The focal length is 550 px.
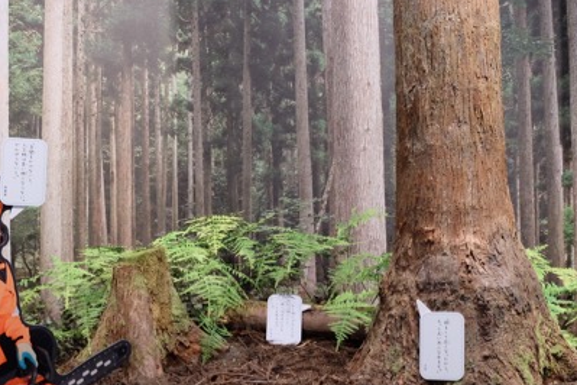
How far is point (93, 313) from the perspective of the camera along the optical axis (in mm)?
3024

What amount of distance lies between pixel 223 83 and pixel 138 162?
3.51 ft

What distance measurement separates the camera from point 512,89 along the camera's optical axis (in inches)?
218

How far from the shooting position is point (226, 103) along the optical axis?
4517mm

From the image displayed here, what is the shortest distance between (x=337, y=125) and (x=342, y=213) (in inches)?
31.1

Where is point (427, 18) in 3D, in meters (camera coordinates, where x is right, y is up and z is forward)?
(0.65, 0.82, 2.78)

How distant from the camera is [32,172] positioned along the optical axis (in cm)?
254

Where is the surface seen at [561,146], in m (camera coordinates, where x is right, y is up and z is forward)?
(2.50, 0.40, 5.45)

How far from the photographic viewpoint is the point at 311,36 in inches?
221

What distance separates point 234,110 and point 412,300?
2.54 m

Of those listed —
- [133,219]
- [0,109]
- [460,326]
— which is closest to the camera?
[460,326]

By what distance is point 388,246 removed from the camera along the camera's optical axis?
16.6 ft

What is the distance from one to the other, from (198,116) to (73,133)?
1.15 meters

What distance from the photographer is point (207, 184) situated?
4.33 meters

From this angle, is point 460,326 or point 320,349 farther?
point 320,349

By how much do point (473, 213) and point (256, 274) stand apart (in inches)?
62.0

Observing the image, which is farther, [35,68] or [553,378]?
[35,68]

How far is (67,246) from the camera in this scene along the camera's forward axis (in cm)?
329

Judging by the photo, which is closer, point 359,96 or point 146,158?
point 146,158

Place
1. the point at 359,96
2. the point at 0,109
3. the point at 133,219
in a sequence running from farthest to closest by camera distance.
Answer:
the point at 359,96 → the point at 133,219 → the point at 0,109

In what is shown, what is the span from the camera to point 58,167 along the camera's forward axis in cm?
320

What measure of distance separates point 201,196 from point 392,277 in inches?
76.5

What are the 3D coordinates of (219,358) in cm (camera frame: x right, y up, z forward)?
(-40, -96, 311)
